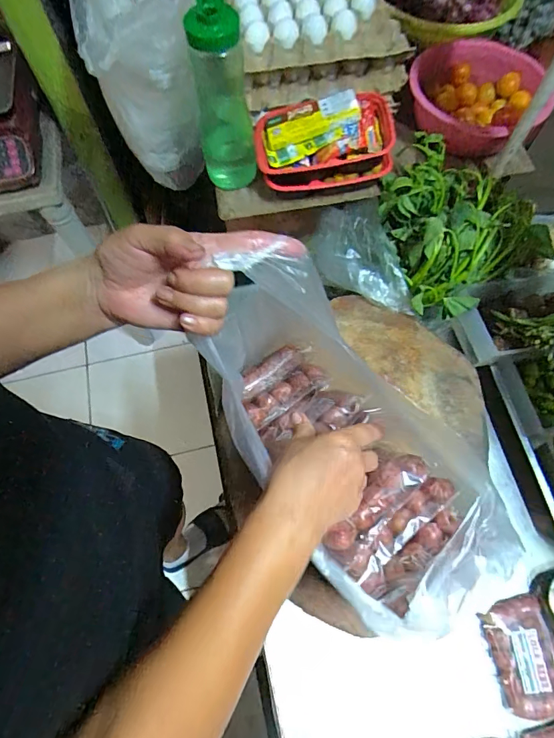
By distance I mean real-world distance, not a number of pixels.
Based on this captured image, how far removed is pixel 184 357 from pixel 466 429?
1.01m

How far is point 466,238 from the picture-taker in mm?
600

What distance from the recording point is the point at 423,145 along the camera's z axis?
0.65 meters

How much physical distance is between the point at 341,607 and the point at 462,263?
0.51 metres

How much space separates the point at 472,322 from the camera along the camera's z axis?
63.8cm

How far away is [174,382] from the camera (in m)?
1.44

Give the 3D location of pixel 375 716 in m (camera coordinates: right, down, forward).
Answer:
(0.139, 0.493, 0.588)

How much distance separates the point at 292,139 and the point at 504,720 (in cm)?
88.8

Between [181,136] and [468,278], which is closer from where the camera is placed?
[468,278]

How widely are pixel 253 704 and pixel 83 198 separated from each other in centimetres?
135.0

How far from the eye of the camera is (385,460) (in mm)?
438

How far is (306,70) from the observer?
0.65 meters

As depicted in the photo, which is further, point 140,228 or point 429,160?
point 429,160

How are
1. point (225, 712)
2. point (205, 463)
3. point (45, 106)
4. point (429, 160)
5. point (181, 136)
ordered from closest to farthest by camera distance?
point (225, 712), point (429, 160), point (181, 136), point (45, 106), point (205, 463)

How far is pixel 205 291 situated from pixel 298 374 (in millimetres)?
272

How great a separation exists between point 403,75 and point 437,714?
0.97 m

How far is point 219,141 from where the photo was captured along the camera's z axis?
68.3 centimetres

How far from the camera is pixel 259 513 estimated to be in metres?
0.32

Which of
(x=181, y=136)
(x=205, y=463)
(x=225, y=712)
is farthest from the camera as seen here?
(x=205, y=463)

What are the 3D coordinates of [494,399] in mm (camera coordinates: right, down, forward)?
(376, 53, 719)

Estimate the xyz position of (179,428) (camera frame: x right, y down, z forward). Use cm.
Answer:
(-34.2, 20.8, 145.6)

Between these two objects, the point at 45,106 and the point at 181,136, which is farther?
the point at 45,106

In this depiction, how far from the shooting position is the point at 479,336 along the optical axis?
634 millimetres
